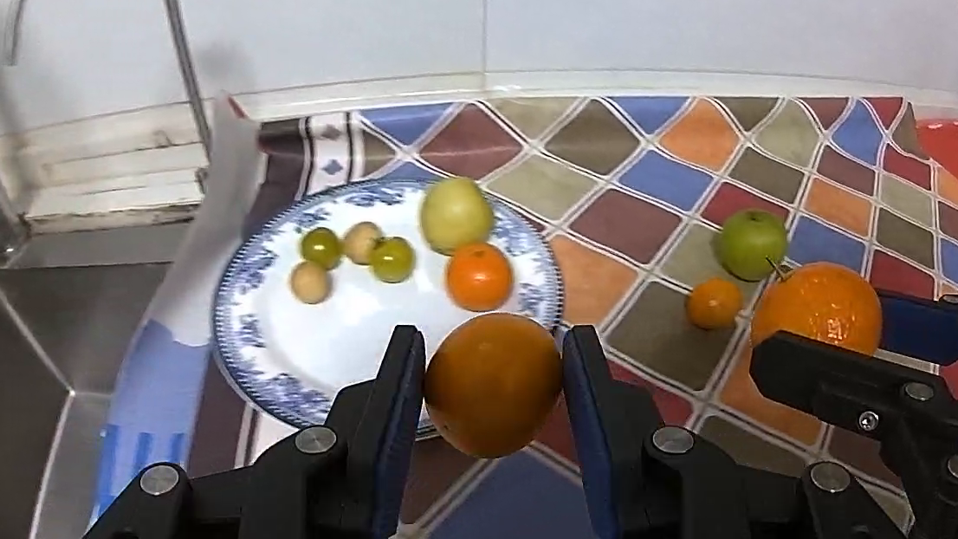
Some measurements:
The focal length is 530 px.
**Question:** Tell me the width of the orange @ x=491, y=385 in the real world. A rough figure will do.
**Answer:** Roughly 29 mm.

**Question:** The blue-and-white plate — depth? A rough figure will do.
**Answer:** Around 284 mm.

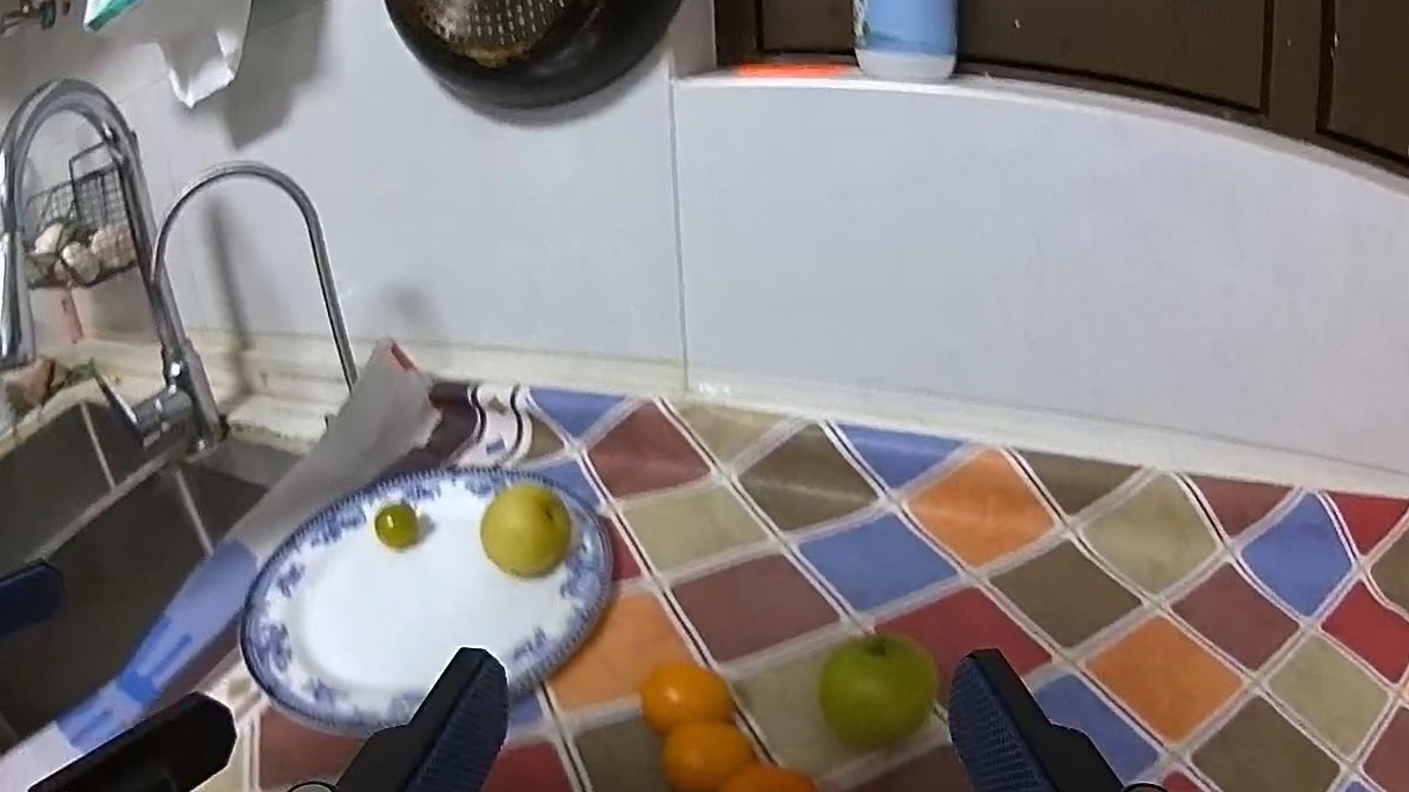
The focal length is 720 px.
**Question:** Tell me the width of the green apple @ x=528, y=517 in the real world. A rough figure will do.
**Answer:** Roughly 49 mm.

**Question:** The plate — depth? A rough figure will do.
**Answer:** Around 346 mm.

